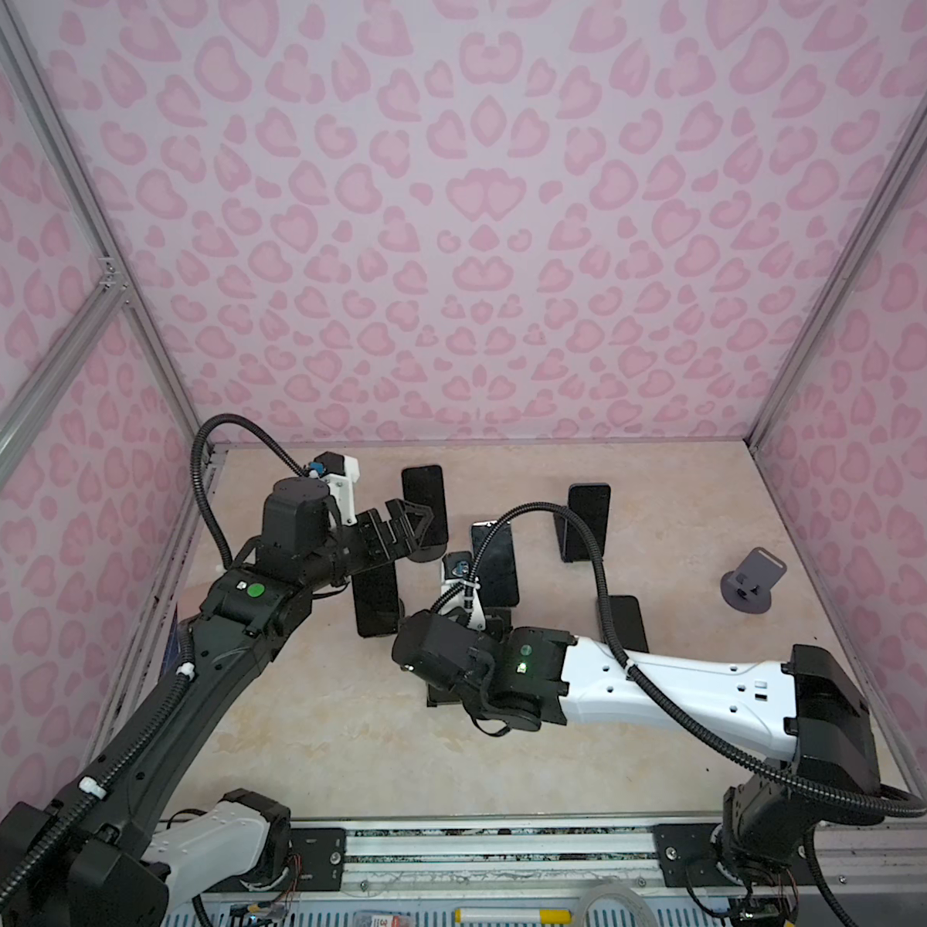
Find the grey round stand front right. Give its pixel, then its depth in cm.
(748, 589), 95.7 cm
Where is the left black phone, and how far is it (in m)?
(375, 595), 0.909 m
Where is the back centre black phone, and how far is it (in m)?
(424, 483), 0.972 m
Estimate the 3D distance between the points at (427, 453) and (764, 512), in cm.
68.1
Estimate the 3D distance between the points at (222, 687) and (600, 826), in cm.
57.2
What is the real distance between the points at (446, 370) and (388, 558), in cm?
56.9
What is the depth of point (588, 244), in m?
0.944
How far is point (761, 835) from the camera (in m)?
0.599
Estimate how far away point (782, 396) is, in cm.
115.7
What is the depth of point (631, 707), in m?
0.482
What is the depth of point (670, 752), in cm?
84.0
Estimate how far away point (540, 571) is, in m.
1.036
